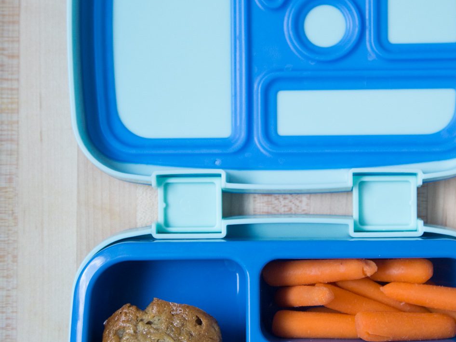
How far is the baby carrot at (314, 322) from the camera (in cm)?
55.6
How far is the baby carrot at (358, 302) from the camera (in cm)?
56.4
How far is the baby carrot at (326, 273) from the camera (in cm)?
55.8
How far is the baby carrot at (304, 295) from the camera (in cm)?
55.7
